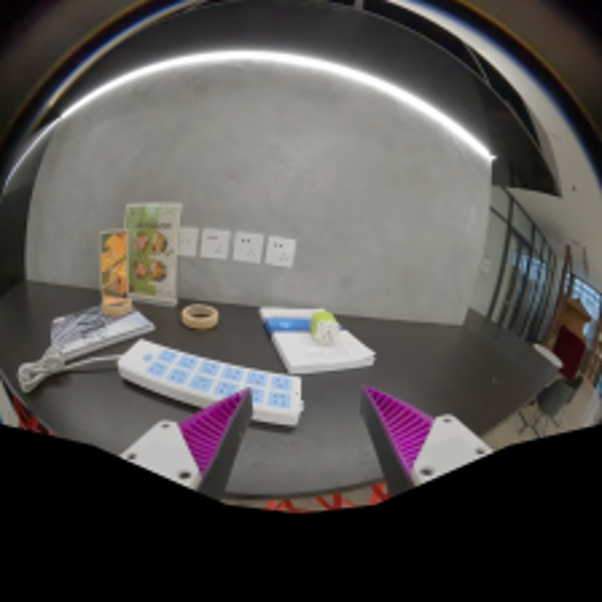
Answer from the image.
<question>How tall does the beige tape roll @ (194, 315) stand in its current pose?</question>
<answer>29 mm</answer>
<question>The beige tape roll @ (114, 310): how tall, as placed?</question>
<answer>40 mm</answer>
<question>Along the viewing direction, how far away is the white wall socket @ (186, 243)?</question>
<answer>652 mm</answer>
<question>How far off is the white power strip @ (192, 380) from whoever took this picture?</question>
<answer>335 mm</answer>
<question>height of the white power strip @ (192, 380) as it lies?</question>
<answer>40 mm</answer>
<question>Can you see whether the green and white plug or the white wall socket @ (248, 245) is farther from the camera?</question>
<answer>the white wall socket</answer>
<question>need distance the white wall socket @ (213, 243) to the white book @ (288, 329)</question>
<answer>348 mm</answer>
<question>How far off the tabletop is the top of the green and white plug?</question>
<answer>80 mm</answer>
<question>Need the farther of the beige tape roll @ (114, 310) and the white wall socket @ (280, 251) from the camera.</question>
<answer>the white wall socket</answer>
